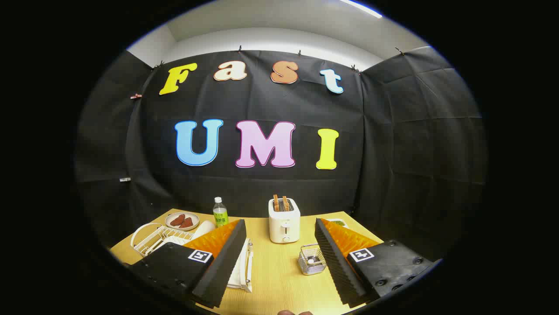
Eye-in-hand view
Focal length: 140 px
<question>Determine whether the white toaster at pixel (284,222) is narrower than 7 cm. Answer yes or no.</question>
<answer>no</answer>
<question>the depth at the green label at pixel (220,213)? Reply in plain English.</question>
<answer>Estimated at 51.0 cm.</answer>
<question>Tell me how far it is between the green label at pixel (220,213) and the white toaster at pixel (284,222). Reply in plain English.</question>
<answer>The distance is about 26.1 cm.</answer>
